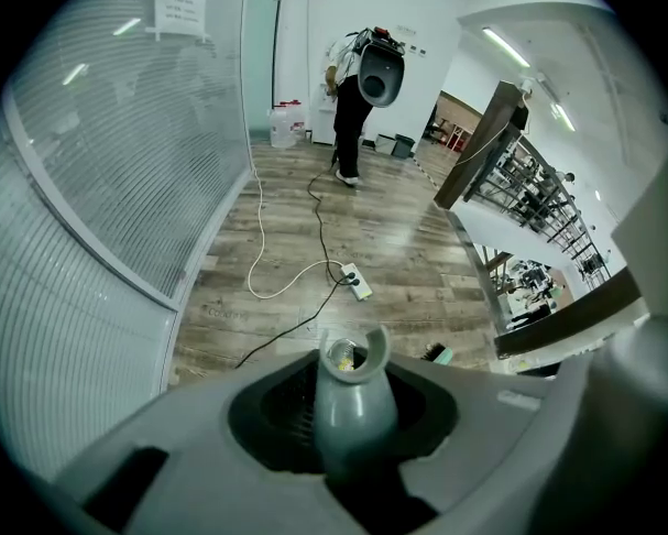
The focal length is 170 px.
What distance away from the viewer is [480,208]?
5.138 feet

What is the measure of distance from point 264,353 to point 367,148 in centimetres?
280.4

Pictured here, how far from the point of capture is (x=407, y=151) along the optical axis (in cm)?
209.7

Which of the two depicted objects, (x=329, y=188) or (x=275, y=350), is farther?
(x=329, y=188)

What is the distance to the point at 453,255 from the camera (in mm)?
1185

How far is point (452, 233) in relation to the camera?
53.16 inches

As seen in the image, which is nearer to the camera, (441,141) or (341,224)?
(341,224)

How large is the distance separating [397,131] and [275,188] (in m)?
2.084

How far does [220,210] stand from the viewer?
40.10 inches

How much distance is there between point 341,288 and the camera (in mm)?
894

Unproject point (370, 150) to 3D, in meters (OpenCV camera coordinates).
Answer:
(0.540, -1.751, 2.161)

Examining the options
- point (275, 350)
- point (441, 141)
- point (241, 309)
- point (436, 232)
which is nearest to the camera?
point (275, 350)

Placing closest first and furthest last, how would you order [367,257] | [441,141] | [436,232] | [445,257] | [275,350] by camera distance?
1. [275,350]
2. [367,257]
3. [445,257]
4. [436,232]
5. [441,141]

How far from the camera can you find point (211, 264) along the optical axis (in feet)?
2.797

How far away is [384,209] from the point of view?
1347 mm

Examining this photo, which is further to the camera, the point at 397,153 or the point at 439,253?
the point at 397,153

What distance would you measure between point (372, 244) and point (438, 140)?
553.7 cm

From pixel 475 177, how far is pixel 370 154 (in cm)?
138.2

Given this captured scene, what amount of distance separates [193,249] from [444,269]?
1650 mm

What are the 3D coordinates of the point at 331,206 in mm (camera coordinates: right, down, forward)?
(-17, -480, 1261)

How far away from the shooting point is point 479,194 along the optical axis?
1.495m

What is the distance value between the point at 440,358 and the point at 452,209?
1701 mm

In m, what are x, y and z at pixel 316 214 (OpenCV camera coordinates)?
(-0.129, -0.393, 1.186)
